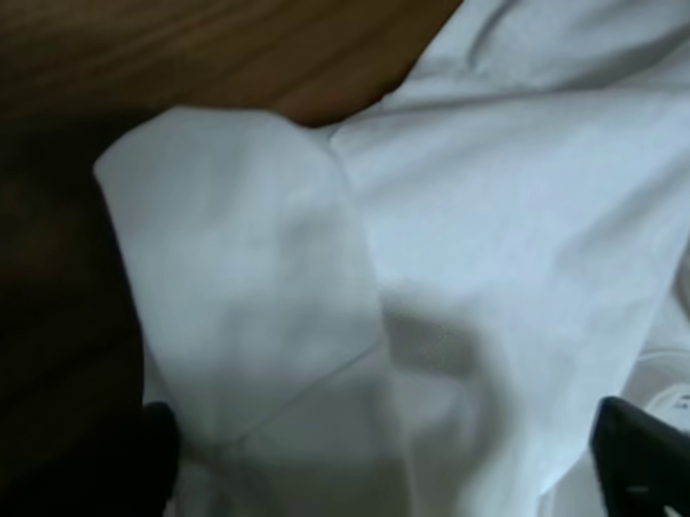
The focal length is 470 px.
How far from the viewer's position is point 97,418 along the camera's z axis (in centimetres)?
11.5

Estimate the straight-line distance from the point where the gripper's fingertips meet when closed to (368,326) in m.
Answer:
0.020

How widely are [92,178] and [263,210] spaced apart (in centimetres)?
6.6

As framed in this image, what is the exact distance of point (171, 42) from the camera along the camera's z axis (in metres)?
0.157

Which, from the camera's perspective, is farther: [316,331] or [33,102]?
[33,102]

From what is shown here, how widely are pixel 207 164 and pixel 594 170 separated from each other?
0.365 feet

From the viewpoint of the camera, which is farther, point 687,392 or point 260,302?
point 687,392

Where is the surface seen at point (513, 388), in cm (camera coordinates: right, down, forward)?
(4.6, 3.5, 12.4)

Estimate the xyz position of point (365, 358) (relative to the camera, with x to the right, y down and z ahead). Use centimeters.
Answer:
(0.5, 2.2, 10.1)

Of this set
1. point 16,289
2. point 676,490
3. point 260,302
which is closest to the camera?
point 676,490

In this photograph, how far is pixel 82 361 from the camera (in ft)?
0.388

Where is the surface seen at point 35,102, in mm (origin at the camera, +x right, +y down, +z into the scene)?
(-87, -44, 136)

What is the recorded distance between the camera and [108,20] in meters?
0.152

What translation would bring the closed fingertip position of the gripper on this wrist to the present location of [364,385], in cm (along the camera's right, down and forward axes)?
(-0.1, -0.7, 0.5)

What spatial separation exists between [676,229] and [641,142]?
1.20 inches

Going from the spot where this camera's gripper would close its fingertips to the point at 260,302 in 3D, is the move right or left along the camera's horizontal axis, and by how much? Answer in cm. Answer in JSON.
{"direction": "left", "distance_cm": 2.2}

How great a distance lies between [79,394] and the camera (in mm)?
116

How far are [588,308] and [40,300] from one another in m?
0.148

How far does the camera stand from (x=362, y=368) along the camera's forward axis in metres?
0.100

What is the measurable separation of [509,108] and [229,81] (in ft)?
0.300

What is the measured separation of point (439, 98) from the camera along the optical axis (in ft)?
0.570

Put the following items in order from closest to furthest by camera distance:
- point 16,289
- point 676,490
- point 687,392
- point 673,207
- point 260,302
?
point 676,490
point 260,302
point 16,289
point 673,207
point 687,392

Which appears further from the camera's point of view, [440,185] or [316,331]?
[440,185]

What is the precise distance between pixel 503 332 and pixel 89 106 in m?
0.136

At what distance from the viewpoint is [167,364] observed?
3.58 inches

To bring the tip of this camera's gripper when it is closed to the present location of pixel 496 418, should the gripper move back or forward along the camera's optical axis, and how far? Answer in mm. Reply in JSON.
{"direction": "forward", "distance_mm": 29}

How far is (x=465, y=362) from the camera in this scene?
125 mm
